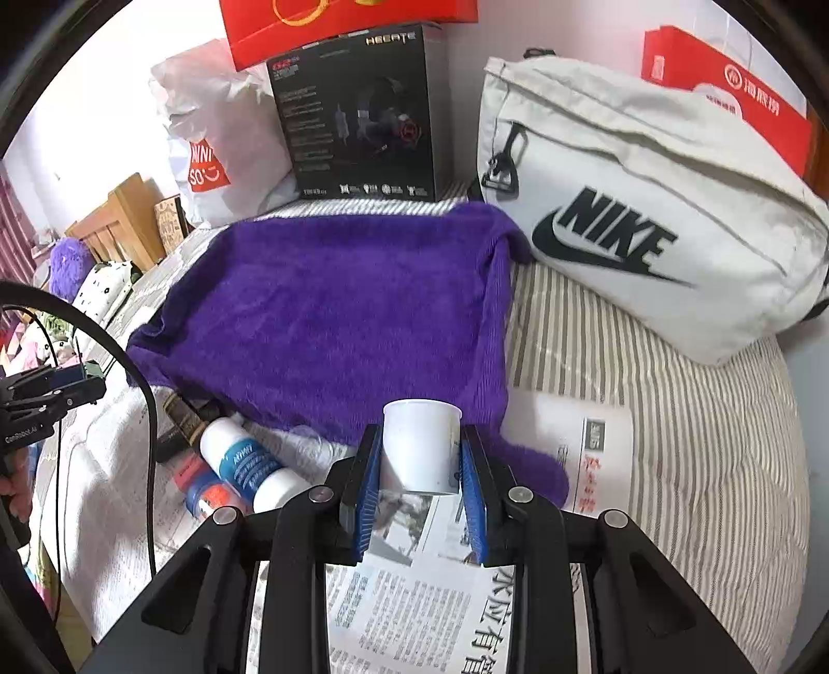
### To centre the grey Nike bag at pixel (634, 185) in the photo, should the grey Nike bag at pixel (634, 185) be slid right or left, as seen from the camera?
left

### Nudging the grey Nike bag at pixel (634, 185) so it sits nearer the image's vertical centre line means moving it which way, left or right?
left

